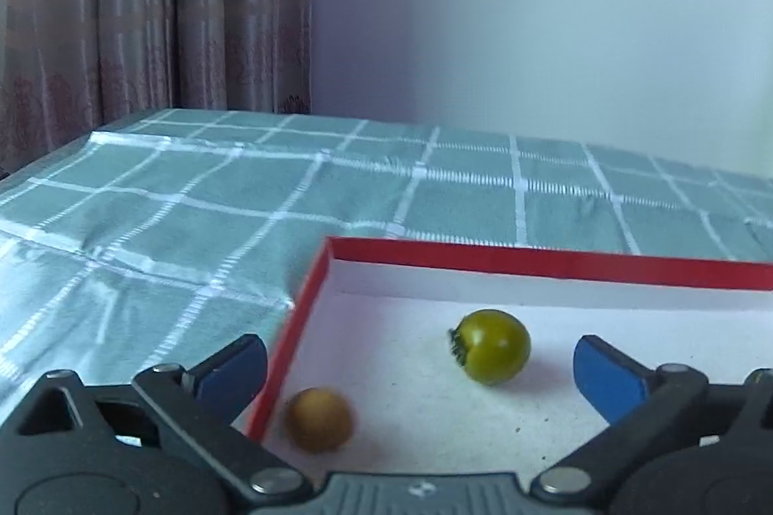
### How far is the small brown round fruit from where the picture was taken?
6.6 inches

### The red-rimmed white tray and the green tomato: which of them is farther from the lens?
The red-rimmed white tray

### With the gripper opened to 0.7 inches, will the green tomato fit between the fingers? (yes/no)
No

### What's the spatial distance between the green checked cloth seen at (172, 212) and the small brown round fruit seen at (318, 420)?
9.6 inches

